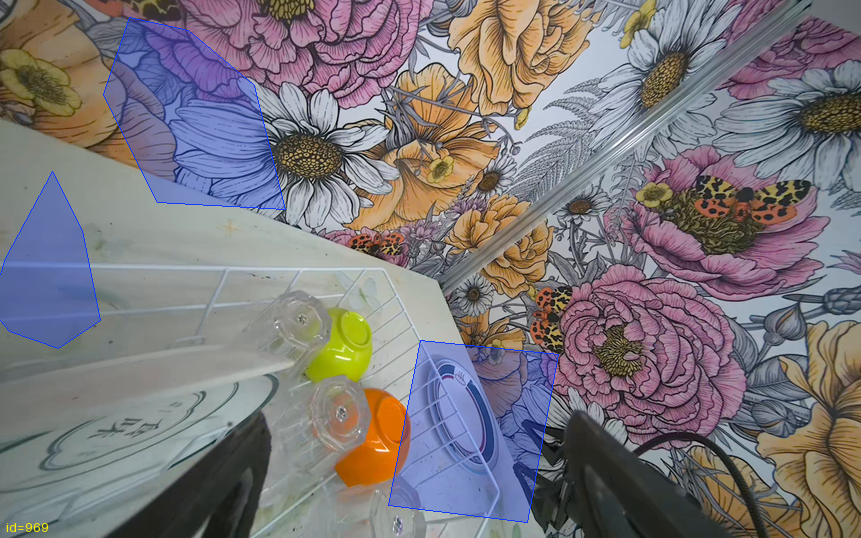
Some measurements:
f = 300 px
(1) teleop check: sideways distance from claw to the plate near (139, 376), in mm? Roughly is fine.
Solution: Should be 133 millimeters to the left.
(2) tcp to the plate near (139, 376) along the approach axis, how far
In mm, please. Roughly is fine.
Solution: The plate near (139, 376): 46 millimeters.
